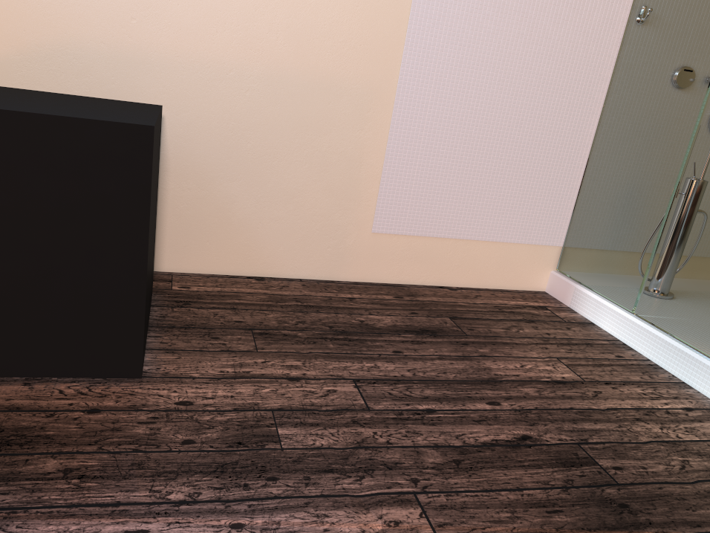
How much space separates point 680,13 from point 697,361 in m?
1.48

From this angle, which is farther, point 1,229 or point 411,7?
point 411,7

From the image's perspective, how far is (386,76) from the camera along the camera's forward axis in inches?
118

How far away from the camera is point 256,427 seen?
1.84 m

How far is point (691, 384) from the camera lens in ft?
8.39

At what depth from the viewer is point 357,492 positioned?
1.62 meters

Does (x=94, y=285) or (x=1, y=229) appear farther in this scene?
(x=94, y=285)

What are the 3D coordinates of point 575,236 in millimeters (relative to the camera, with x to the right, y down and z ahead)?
(1141, -156, 3407)

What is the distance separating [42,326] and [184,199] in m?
1.18

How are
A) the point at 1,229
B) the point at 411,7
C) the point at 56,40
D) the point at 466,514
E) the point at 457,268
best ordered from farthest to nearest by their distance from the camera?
the point at 457,268 > the point at 411,7 > the point at 56,40 > the point at 1,229 > the point at 466,514

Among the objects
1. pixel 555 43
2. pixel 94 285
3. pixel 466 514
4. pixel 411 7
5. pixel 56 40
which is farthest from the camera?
pixel 555 43

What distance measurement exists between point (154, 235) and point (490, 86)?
5.61ft

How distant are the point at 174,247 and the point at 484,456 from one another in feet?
5.84

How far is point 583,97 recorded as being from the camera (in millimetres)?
3258

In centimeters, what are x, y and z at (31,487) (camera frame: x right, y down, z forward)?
(-73, 50, 147)

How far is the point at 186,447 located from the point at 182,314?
0.95m

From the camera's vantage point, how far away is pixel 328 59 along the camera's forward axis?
115 inches

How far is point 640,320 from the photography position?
2877 mm

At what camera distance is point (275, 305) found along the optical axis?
2.82m

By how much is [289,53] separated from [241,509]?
2.02m

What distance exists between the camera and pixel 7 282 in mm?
1822

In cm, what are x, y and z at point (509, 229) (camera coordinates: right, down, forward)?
(80, -19, 340)

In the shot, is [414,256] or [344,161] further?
[414,256]
